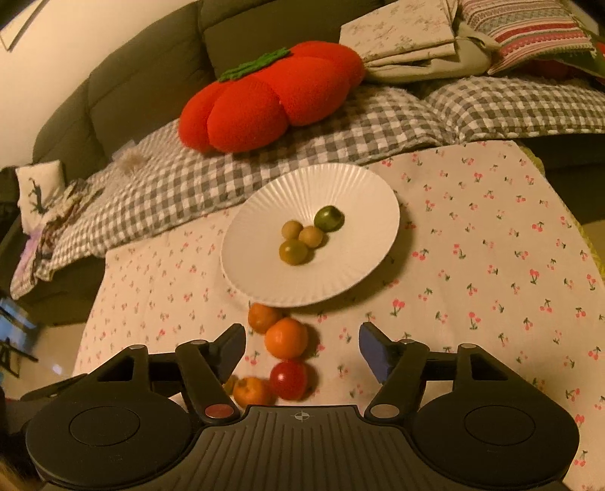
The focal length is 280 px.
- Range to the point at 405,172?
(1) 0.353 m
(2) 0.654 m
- 1
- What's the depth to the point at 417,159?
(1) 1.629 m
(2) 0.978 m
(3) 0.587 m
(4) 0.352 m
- 4
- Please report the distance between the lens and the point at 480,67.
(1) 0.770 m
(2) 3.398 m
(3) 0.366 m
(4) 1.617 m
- 3
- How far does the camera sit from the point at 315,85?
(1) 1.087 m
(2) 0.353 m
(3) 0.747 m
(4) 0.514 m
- 2
